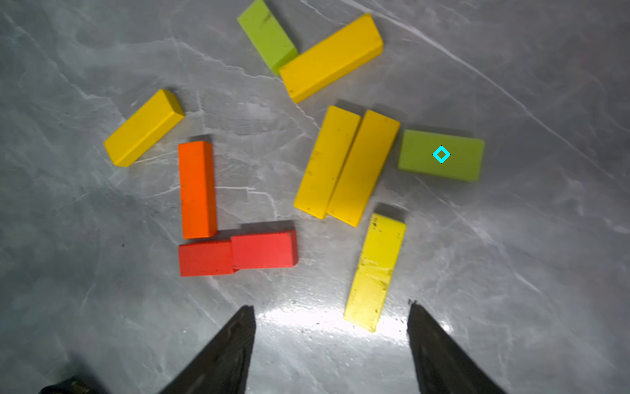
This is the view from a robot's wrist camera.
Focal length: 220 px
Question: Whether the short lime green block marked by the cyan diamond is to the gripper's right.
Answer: Yes

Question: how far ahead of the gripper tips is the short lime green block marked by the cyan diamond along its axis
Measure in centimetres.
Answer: 11.0 cm

